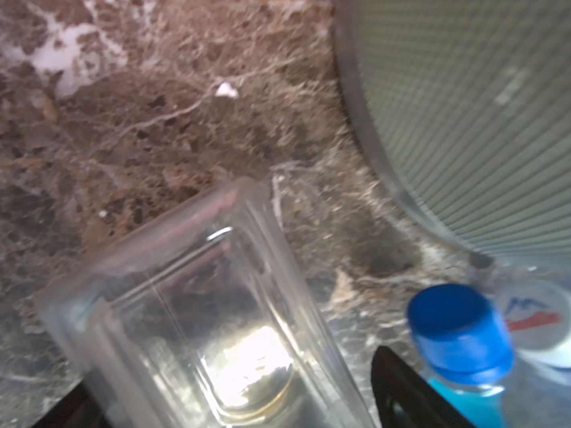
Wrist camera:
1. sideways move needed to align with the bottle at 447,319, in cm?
7.4 right
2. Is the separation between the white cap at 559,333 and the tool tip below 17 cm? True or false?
true
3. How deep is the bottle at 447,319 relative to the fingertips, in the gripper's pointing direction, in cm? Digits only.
0.9
